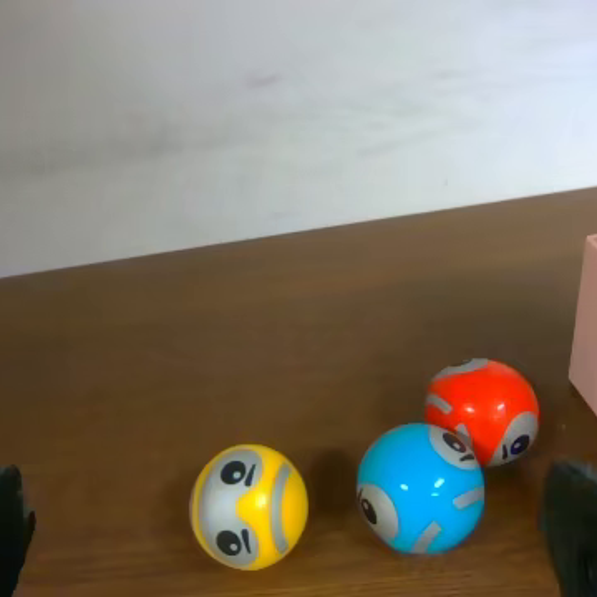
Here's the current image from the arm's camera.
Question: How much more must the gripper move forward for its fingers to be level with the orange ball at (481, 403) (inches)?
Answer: Still 5.9 in.

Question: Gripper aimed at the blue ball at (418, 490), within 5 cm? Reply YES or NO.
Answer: NO

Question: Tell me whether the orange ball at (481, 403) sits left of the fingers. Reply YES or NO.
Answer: NO

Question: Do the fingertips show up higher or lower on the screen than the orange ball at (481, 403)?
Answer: In the image, the fingertips appear lower than the orange ball at (481, 403).

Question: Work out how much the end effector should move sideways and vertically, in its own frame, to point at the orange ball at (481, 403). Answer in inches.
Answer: It's 3.8 in right and 3.7 in down.

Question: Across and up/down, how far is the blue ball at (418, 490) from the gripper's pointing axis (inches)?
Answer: You'd move 2.2 in right and 4.1 in down.

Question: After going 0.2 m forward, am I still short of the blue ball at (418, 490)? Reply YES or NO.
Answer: NO

